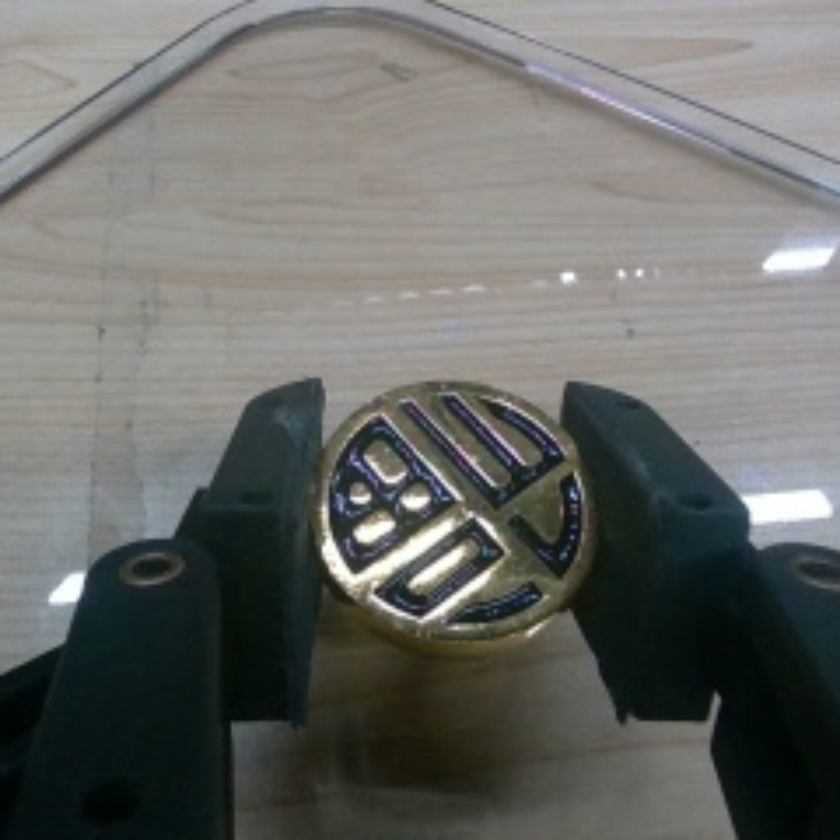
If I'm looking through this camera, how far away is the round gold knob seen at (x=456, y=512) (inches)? about 2.9 inches
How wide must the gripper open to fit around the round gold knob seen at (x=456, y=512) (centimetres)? about 2.7 centimetres
